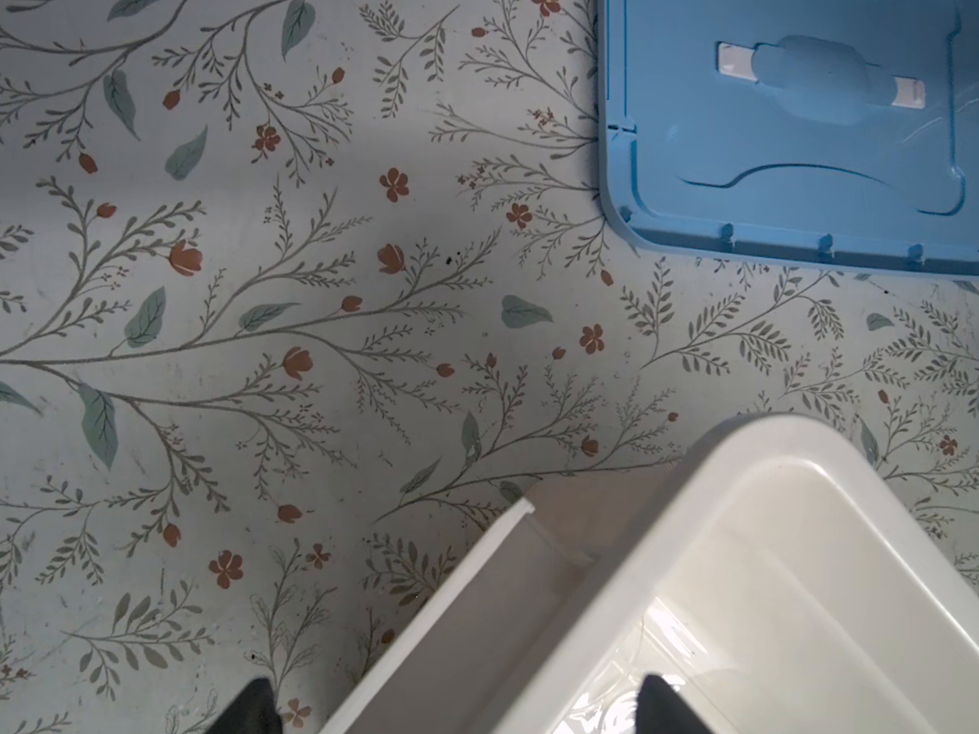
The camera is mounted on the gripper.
[request] Would it be wrong to say the gripper is to the right of the light-blue lid in the wrist camera image?
[reply] Yes.
[request] Which half of the photo, left or right, would you crop off to keep the light-blue lid?
[reply] Left.
